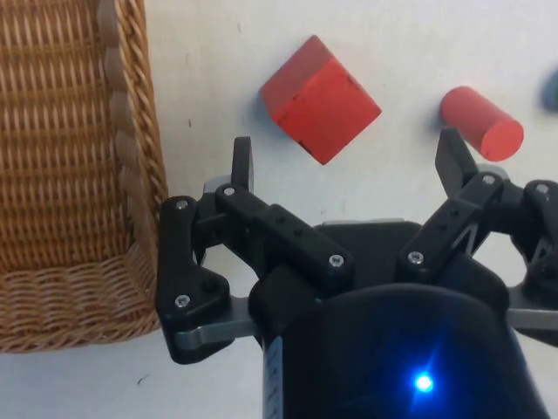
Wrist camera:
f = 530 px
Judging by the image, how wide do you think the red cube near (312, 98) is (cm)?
Probably around 6.5 centimetres.
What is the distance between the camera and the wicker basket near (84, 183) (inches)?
About 13.7 inches from the camera.
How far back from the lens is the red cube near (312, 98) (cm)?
It's 30.5 centimetres away.
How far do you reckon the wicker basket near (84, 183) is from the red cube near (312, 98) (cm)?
Best guess: 15.9 centimetres.
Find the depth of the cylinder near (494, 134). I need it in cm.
32.7 centimetres or so.
